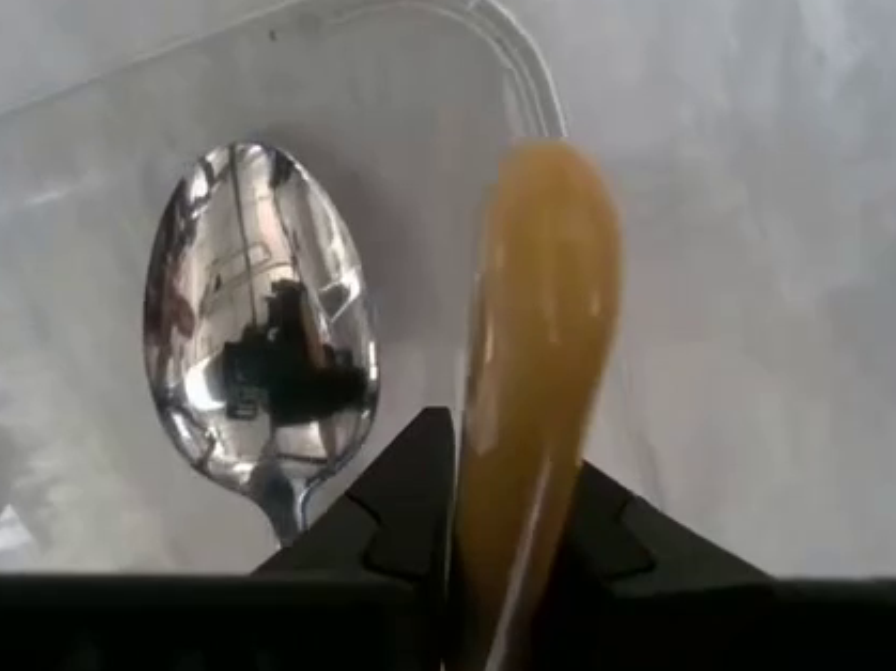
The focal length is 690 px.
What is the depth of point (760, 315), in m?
0.139
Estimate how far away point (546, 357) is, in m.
0.065
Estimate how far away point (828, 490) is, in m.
0.152
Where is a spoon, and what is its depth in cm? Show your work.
Pixel: (259, 345)
Edge pixels: (146, 361), (370, 326)
Size in pixels = √((370 − 146)² + (361 − 326)²) = 227 px
True size ≈ 4.1 cm
Distance = focal length × true size ÷ size in pixels = 690 × 4.1 ÷ 227 = 12.5 cm
